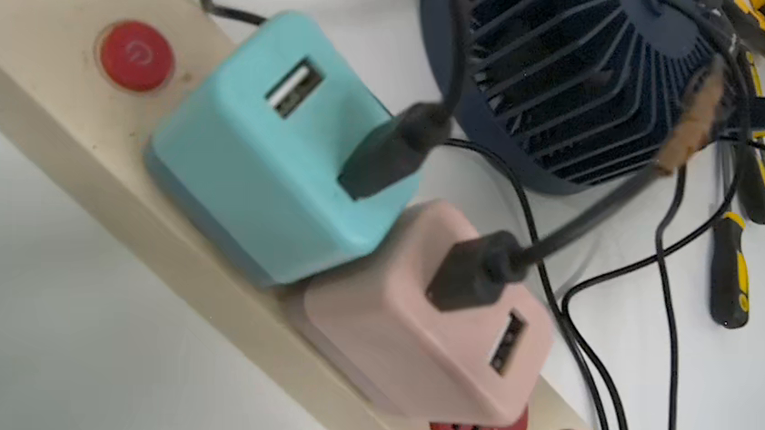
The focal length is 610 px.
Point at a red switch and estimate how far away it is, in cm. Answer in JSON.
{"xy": [137, 58], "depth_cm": 14.2}
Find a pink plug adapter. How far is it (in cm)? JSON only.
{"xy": [440, 365], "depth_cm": 11.7}
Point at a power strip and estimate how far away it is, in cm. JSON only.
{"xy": [46, 5], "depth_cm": 13.5}
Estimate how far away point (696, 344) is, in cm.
30.2
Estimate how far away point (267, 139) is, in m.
0.10
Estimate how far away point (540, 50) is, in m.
0.22
